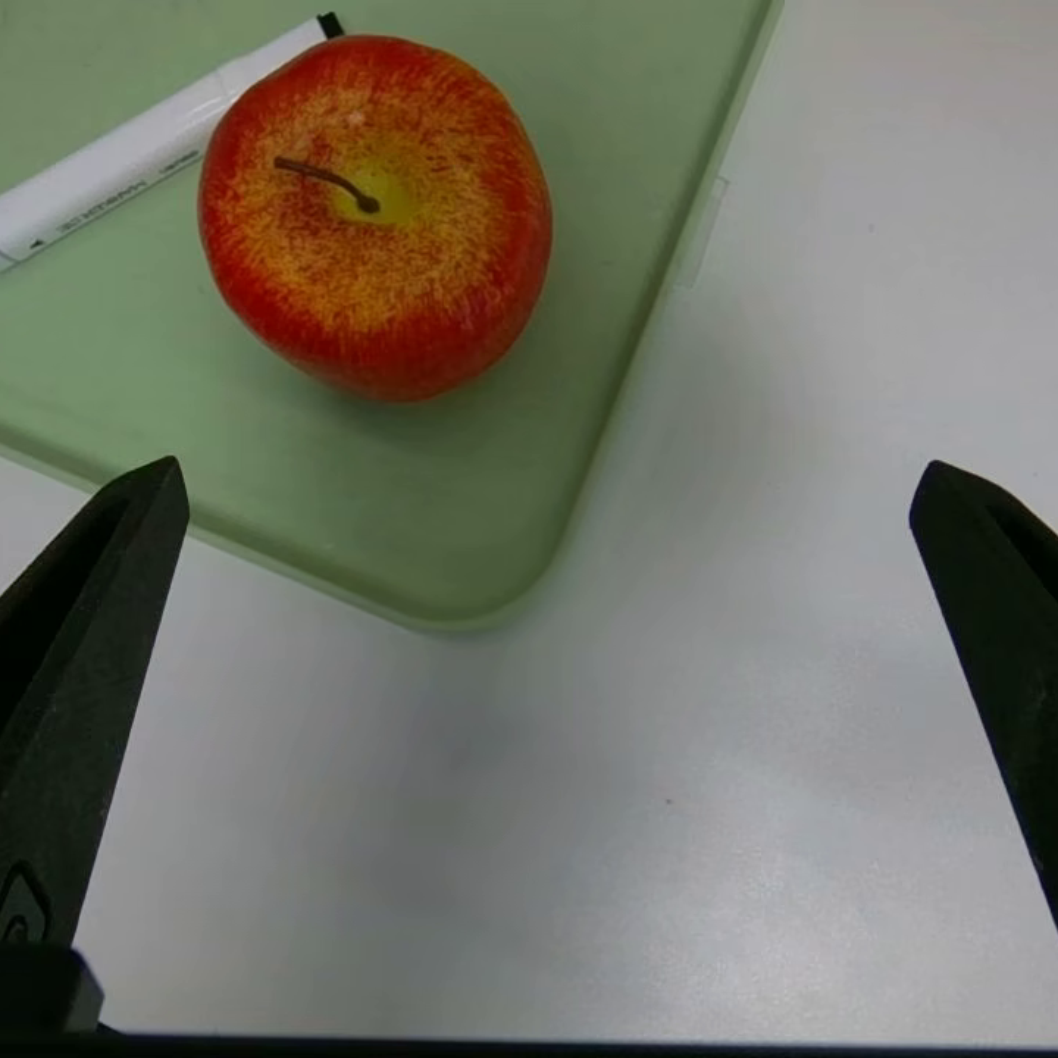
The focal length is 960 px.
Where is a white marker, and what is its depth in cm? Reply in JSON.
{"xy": [152, 144], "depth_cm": 26.3}
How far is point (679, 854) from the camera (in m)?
0.246
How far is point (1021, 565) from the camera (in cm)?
9.2
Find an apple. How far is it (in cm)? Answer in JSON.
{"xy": [373, 181], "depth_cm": 20.1}
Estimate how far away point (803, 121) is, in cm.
24.9
